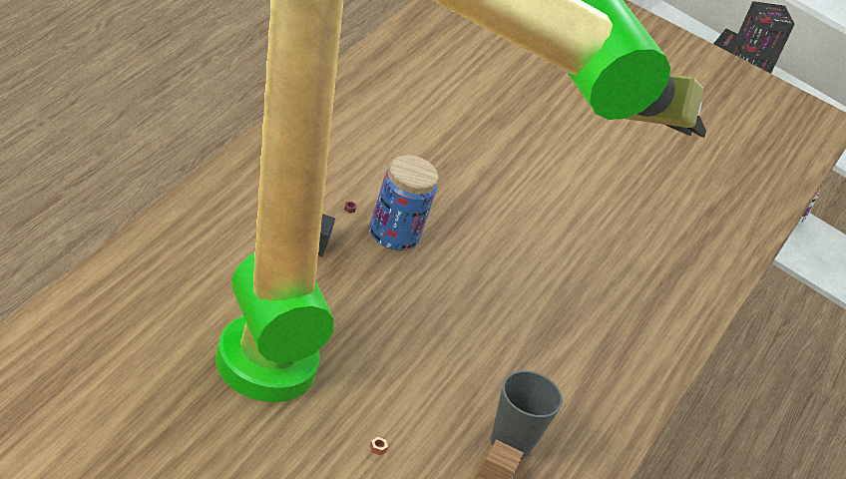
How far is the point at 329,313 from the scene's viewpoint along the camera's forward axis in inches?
80.53

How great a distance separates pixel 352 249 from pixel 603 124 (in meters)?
0.60

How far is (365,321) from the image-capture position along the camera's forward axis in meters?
2.26

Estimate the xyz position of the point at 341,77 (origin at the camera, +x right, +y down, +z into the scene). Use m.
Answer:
(-0.130, -0.260, 2.675)

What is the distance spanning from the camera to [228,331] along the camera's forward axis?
2.13m

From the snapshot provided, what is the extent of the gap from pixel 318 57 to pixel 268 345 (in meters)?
0.43

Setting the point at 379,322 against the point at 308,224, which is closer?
the point at 308,224

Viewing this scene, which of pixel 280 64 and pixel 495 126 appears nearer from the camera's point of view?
pixel 280 64

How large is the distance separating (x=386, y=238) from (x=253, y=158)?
0.25 metres

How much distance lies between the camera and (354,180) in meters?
2.49

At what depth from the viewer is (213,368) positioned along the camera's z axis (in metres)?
2.13

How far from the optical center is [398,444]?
2.11m

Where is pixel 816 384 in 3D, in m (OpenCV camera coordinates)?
(0.847, 0.312, 3.587)

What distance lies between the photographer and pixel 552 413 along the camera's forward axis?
2085 mm

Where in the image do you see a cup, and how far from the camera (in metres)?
(525,410), 2.163 metres

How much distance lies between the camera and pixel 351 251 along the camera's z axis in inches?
93.08

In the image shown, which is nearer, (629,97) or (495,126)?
(629,97)

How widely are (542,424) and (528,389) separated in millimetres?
68
